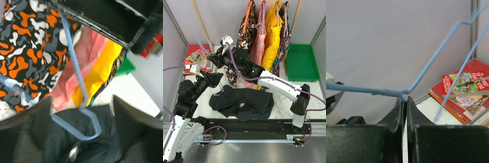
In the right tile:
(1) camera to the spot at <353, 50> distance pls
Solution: 475 mm
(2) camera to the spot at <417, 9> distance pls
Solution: 500 mm
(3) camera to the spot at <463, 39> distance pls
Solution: 671 mm
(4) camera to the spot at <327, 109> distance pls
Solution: 180 mm
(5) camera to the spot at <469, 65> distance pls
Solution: 693 mm
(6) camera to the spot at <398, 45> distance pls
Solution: 539 mm
